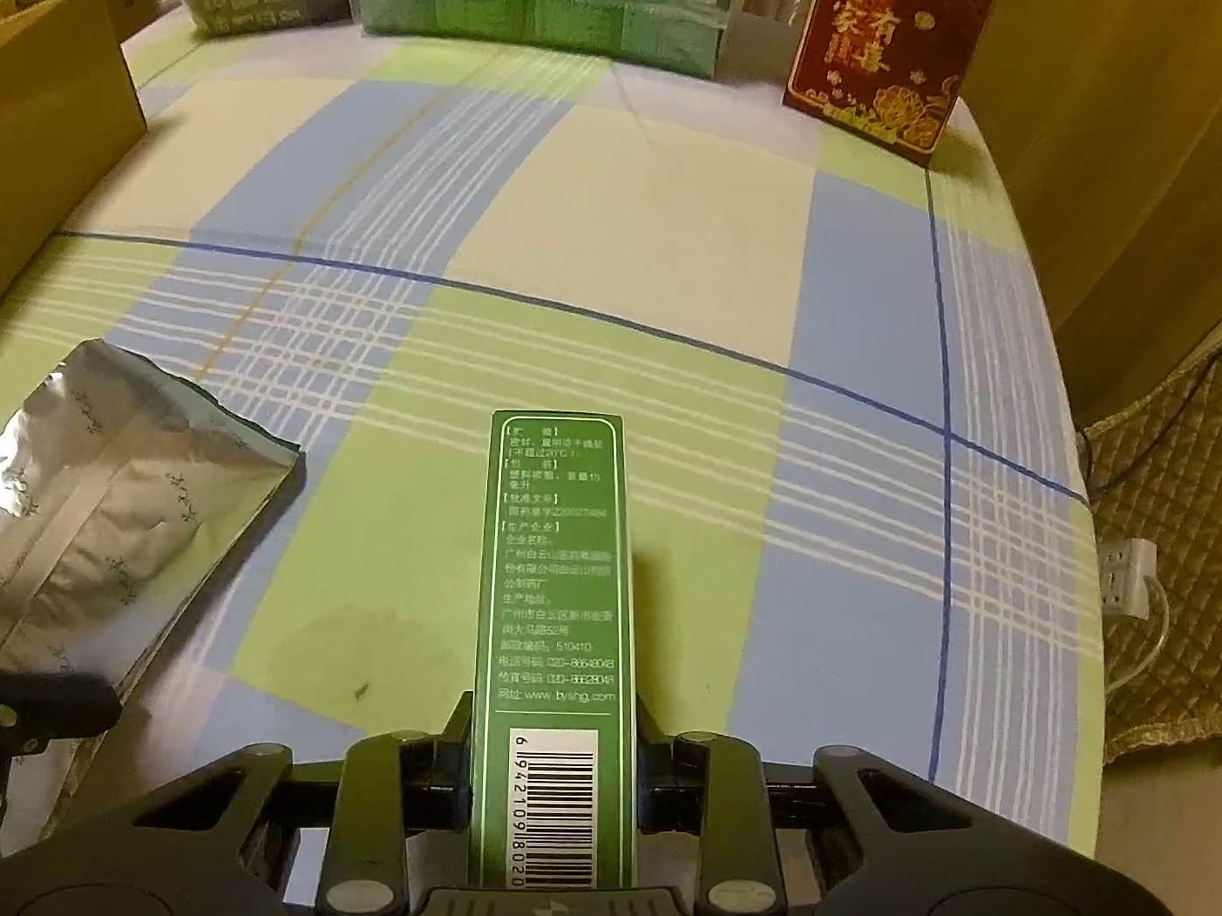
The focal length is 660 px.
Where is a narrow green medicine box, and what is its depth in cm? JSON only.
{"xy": [552, 579], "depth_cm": 11.5}
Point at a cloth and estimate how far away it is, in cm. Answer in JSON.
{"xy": [639, 212], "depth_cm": 27.5}
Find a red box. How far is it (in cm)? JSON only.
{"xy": [883, 55], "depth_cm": 26.0}
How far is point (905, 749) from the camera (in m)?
0.182
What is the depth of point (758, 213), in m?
0.281
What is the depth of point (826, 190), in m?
0.295
